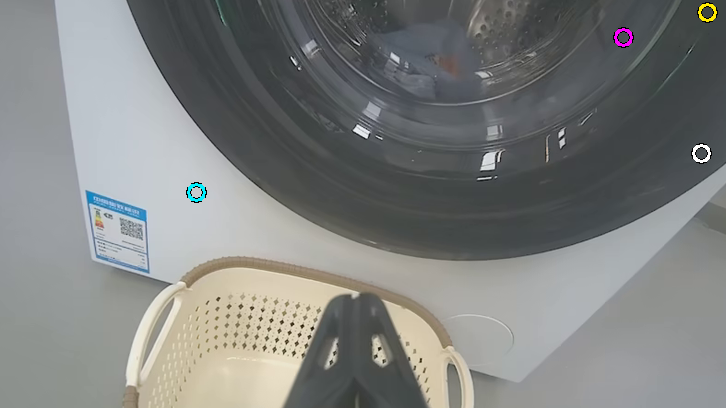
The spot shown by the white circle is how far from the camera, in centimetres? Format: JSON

{"result_cm": 31.1}

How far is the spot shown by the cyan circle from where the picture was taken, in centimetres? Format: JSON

{"result_cm": 44.4}

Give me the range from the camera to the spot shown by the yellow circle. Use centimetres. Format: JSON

{"result_cm": 27.8}

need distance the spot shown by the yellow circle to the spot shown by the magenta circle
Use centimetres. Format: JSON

{"result_cm": 5.2}

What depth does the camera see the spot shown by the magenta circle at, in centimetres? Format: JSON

{"result_cm": 31.8}

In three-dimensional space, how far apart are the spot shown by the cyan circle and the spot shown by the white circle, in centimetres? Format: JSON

{"result_cm": 42.7}

